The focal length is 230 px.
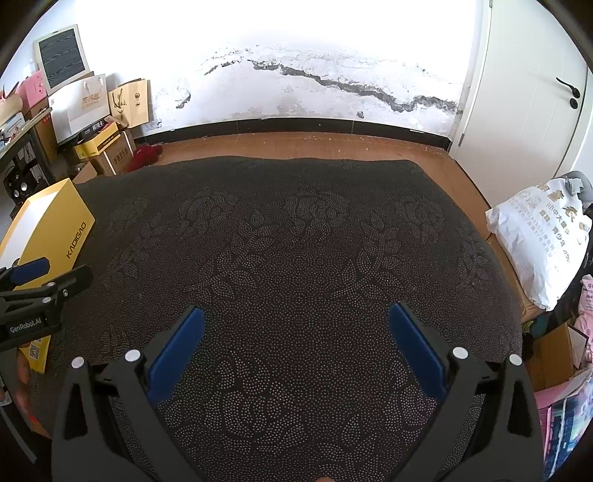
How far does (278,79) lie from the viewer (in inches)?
45.25

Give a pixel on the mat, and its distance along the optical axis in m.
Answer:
(297, 230), 0.291 m

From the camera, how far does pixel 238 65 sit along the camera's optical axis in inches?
41.42

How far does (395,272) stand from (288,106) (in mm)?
1413

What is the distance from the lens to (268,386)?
17.5 centimetres

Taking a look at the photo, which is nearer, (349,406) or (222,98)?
(349,406)

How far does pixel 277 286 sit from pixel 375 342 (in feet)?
0.390

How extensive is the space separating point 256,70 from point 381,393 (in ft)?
5.117

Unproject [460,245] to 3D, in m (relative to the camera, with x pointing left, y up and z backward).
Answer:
(-0.243, -0.004, -0.277)

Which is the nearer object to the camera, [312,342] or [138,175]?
[312,342]

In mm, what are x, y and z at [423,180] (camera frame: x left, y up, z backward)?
(-238, 118, -375)

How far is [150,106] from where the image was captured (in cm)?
117.5

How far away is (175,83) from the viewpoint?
1.080 meters

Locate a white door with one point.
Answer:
[526, 93]

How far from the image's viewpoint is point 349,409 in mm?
160

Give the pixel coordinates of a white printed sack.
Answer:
[537, 237]

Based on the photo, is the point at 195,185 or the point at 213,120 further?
the point at 213,120

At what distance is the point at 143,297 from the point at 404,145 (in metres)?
1.698

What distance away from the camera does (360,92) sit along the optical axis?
120.3 centimetres

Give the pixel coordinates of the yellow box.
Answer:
(55, 225)

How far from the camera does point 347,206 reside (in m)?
0.320
